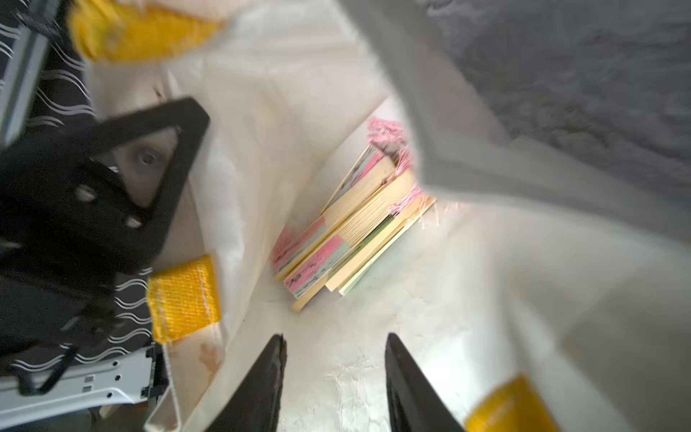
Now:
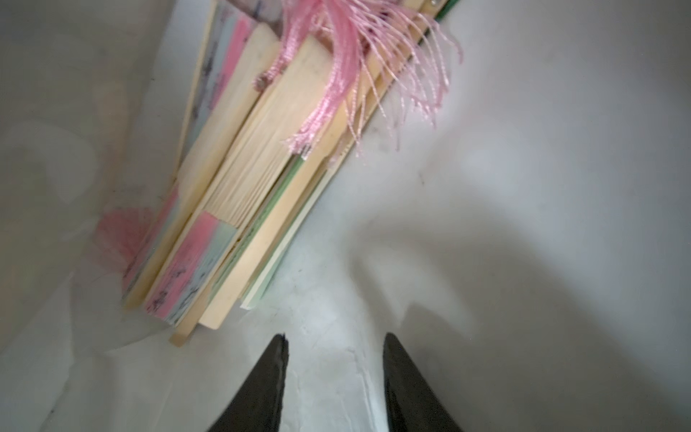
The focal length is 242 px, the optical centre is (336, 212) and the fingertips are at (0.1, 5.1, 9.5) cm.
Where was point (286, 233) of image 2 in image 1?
[371, 254]
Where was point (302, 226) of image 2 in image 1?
[384, 253]
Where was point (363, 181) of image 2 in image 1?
[420, 235]
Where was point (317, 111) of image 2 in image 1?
[405, 197]
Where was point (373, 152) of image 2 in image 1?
[427, 223]
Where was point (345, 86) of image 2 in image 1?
[420, 190]
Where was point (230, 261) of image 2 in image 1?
[340, 266]
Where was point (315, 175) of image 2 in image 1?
[398, 226]
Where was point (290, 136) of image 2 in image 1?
[390, 206]
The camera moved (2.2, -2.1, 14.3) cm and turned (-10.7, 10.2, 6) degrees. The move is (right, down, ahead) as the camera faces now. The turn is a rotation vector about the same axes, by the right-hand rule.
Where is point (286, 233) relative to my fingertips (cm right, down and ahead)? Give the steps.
Same point in image 1: (371, 254)
Lens distortion: small
Without the rotation = (371, 254) rotated by (10.7, -10.2, -6) degrees = (329, 207)
Disparity in x = 329 − 286 = 43 px
Pixels from centre = 329 − 336 = -7 px
Depth = (focal length × move right − pixels from centre × move ahead) ÷ disparity = (242 × 2.2 − (-7) × 14.3) ÷ 43 = (532.4 − (-100.1)) ÷ 43 = 632.5 ÷ 43 = 14.7 cm
Right of the camera = (x − centre x) × depth ÷ focal length = (286 − 336) × 14.7 ÷ 242 = -3.0 cm
Down from the camera = (y − centre y) × depth ÷ focal length = (233 − 212) × 14.7 ÷ 242 = 1.3 cm
Offset = (right, down, depth) − fingertips = (-3.0, 1.3, 14.7) − (0.1, 5.1, 9.5) = (-3.1, -3.8, 5.2) cm
Between the fingers? no
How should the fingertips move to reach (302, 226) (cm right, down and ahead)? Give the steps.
Same point in image 1: (384, 253)
Lens distortion: small, but non-square pixels can throw off triangulation
Depth by eye ≈ 16.1 cm
Right of the camera = (x − centre x) × depth ÷ focal length = (302 − 336) × 16.1 ÷ 242 = -2.3 cm
Down from the camera = (y − centre y) × depth ÷ focal length = (226 − 212) × 16.1 ÷ 242 = 0.9 cm
Offset = (right, down, depth) − fingertips = (-2.3, 0.9, 16.1) − (0.1, 5.1, 9.5) = (-2.4, -4.2, 6.6) cm
Between the fingers? no
